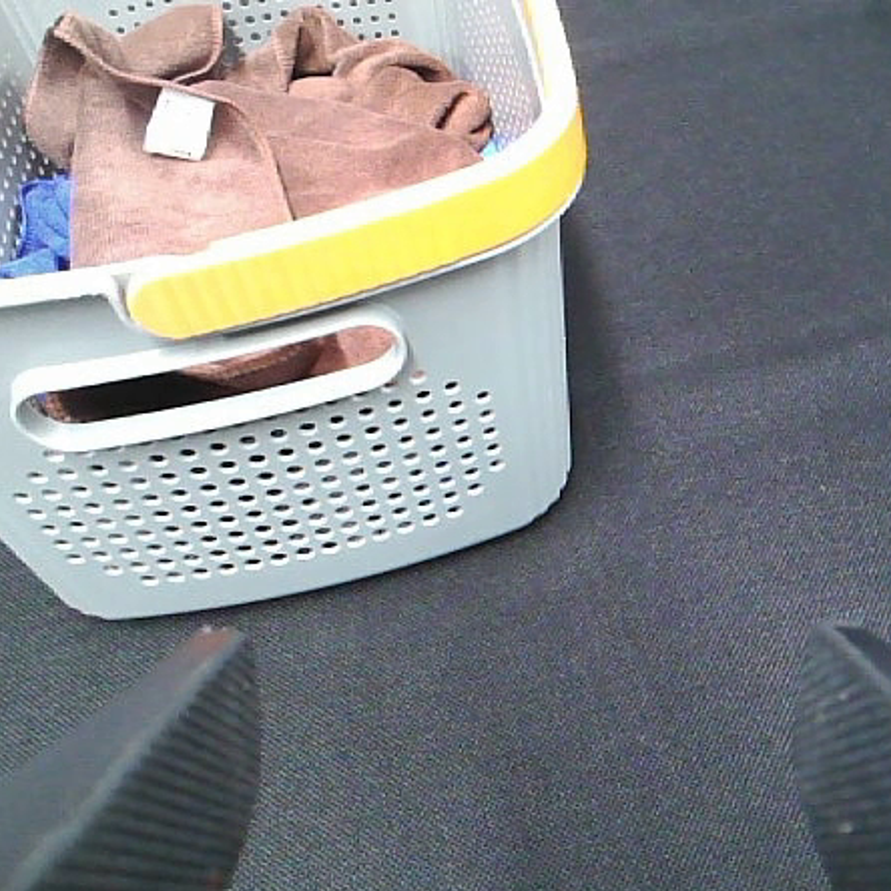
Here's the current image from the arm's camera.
Give the horizontal offset in the image from the fingertips to the grey perforated basket @ x=283, y=490.
left 84mm
What is the depth gap between the gripper fingertips and the grey perforated basket @ x=283, y=490, along the approach direction only?
~231mm
